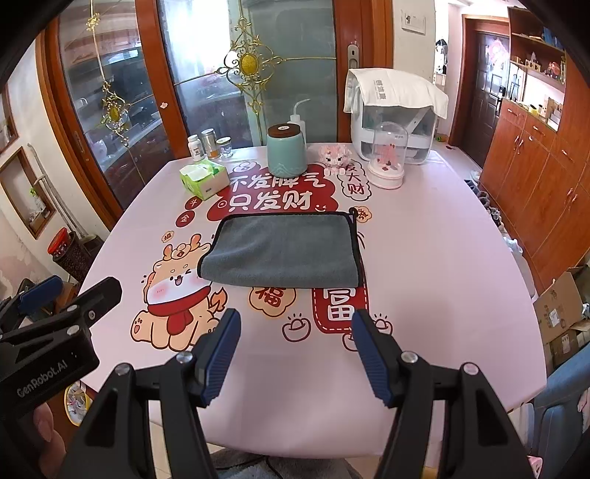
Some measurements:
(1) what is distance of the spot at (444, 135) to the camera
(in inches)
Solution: approximately 93.0 inches
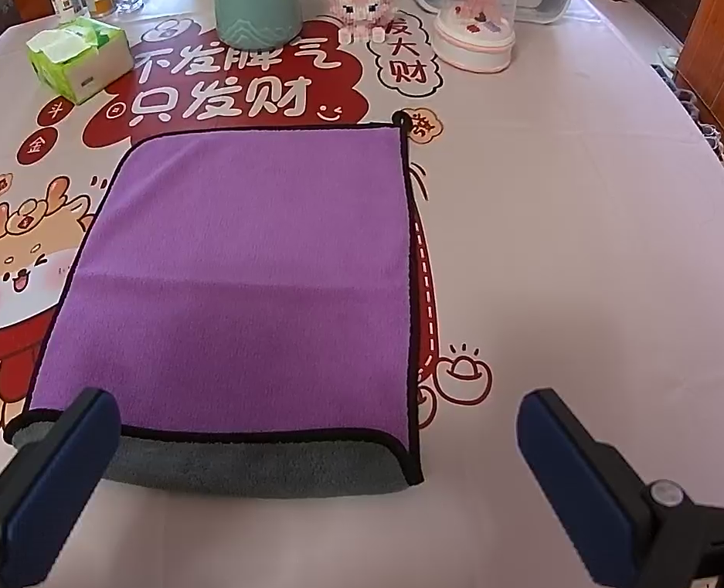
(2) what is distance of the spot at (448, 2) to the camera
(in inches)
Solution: approximately 19.1 inches
